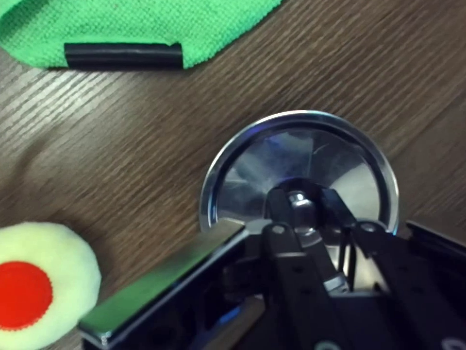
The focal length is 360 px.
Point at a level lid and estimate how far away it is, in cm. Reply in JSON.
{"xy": [299, 150], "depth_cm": 17.7}
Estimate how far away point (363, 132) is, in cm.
17.8
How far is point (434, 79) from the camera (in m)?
0.183
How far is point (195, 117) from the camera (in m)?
0.172
